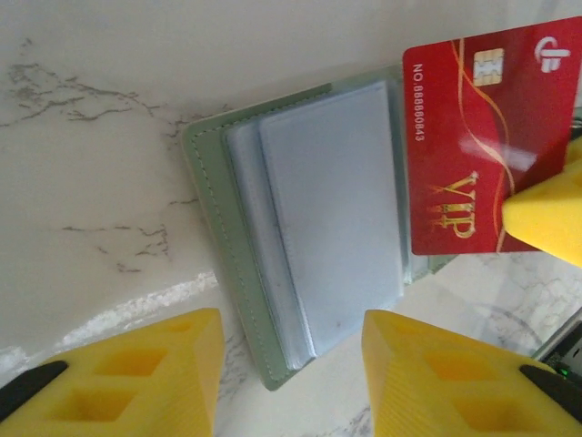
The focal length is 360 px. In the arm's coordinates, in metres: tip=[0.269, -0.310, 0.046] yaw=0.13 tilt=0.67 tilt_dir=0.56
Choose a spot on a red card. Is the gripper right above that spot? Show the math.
Red card: at (489, 97)
Going straight down, the gripper lands at: (241, 287)
Error right in the picture ≈ 0.079 m
Error up in the picture ≈ 0.062 m
Picture right, in the arm's axes = (cos(yaw), sin(yaw)) = (cos(0.13), sin(0.13)) = (0.992, 0.130)
Picture up, in the arm's axes = (-sin(yaw), cos(yaw)) = (-0.130, 0.992)
Move = error right × picture right + error up × picture up = 0.079 × (0.992, 0.130) + 0.062 × (-0.130, 0.992) = (0.070, 0.072) m
New position = tip + move = (0.269, -0.310) + (0.070, 0.072) = (0.339, -0.238) m
Length of the move = √(0.070² + 0.072²) = 0.100 m
Lined up (within 0.02 m)? 0.100 ≥ 0.02, so no
